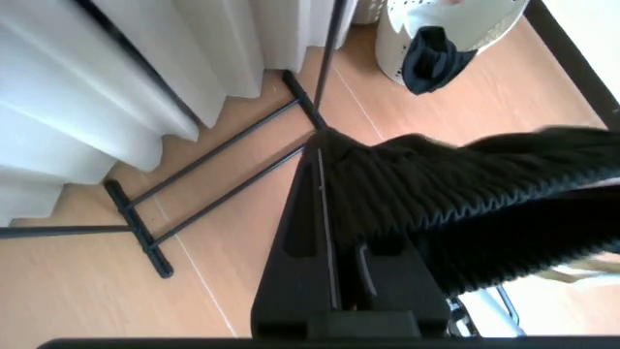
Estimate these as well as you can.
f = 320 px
> Which sits closer to the camera, the spot at pixel (81, 55) or the spot at pixel (212, 333), in this frame?
The spot at pixel (81, 55).
> At what distance from the camera does the spot at pixel (284, 77) appear? A rough figure will do.
About 121 centimetres.
> How far is the spot at pixel (513, 293) from the spot at pixel (284, 77)? A rough figure will do.
About 116 centimetres.
> Give the 3D distance separating the spot at pixel (81, 55) and the spot at pixel (216, 127). A rough figure will do.
About 62 centimetres.
> distance from camera to the spot at pixel (107, 56)? A rough figure will do.
About 58 centimetres.
> Of the spot at pixel (513, 293) and the spot at pixel (85, 165), is the latter farther from the camera? Reply YES or NO.
NO.
> What distance is there between the spot at pixel (107, 56) and the spot at pixel (85, 165)? A rough figure will do.
About 53 centimetres.
